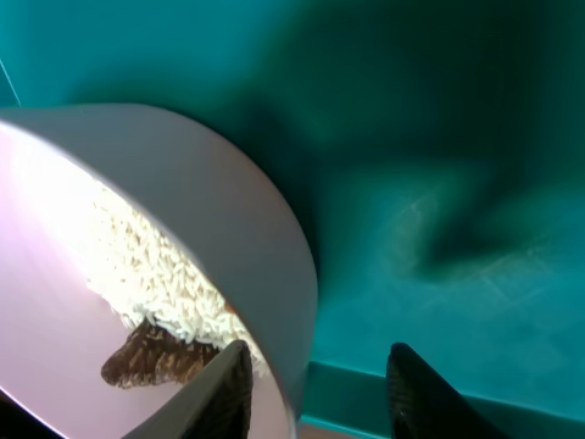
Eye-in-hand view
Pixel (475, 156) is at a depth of 8.7 centimeters.
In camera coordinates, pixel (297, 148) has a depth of 10.5 centimeters.
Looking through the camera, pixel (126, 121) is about 8.9 centimeters away.
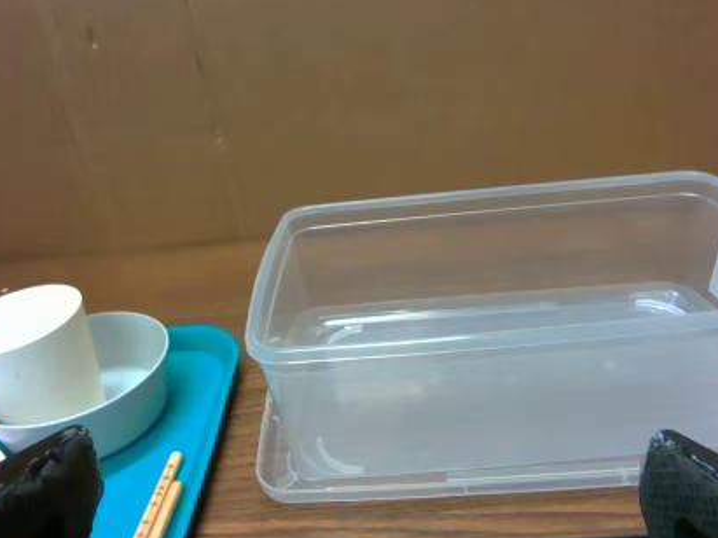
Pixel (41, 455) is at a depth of 8.2 centimeters.
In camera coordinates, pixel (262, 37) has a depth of 54.7 centimeters.
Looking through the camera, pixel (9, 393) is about 32.9 centimeters away.
